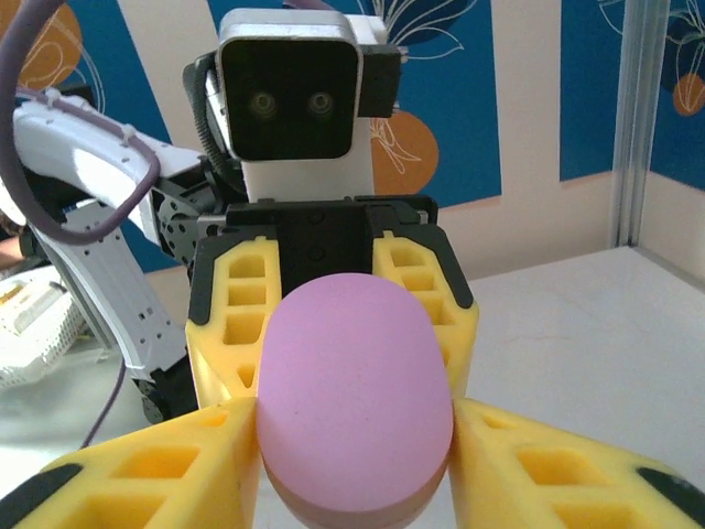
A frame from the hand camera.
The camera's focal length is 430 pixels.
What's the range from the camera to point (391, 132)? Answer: 28.4 inches
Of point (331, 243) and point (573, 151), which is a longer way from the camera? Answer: point (573, 151)
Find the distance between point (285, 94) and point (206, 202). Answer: 6.4 inches
